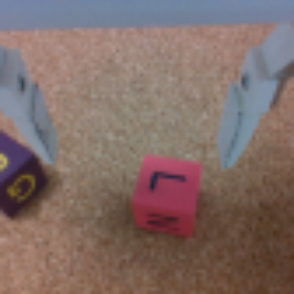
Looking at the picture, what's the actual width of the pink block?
0.031 m
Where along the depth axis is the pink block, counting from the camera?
0.203 m
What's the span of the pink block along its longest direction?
0.043 m
